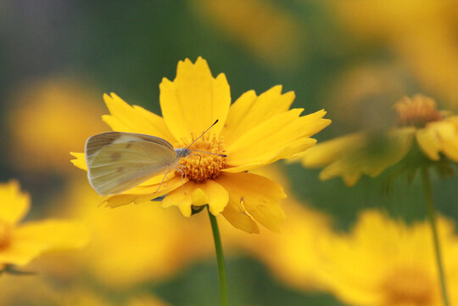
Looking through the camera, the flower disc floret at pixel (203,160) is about 9.0 inches away.
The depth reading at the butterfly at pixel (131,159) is 9.3 inches.
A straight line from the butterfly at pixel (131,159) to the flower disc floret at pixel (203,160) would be 0.8 inches long.
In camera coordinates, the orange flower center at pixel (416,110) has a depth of 9.1 inches.
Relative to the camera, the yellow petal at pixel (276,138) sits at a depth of 8.5 inches.
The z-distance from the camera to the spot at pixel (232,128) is 9.3 inches.
